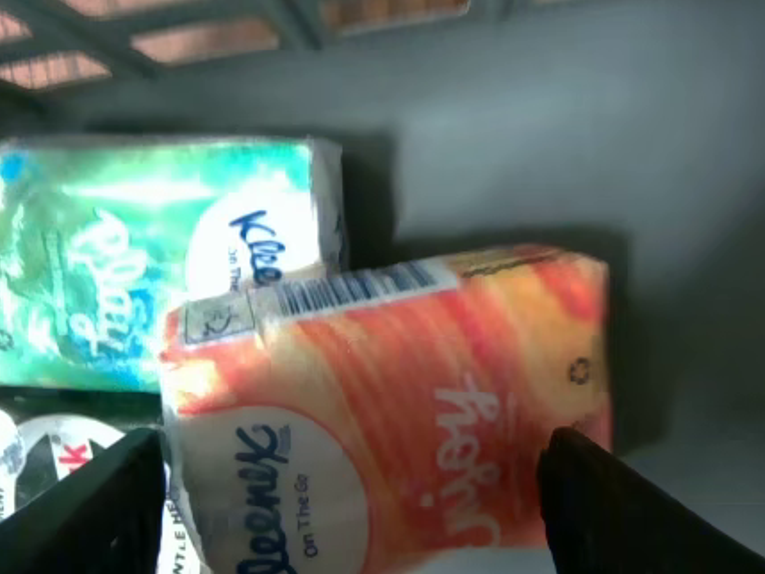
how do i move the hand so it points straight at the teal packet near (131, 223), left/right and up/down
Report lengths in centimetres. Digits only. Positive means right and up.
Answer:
(-4.1, +2.9)
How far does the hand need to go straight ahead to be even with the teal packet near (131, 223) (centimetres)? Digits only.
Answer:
3.2
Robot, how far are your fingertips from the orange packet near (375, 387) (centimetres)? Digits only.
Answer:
1.8
